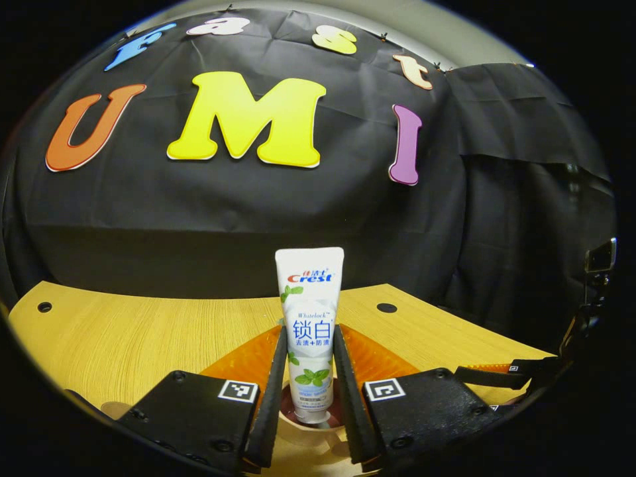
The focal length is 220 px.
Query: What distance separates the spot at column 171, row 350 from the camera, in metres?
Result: 0.226 metres.
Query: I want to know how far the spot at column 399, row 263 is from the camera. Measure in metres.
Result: 0.651 metres.
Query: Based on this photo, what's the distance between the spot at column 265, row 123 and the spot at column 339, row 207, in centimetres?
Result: 29.5 centimetres.
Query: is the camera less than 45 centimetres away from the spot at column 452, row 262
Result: Nope.
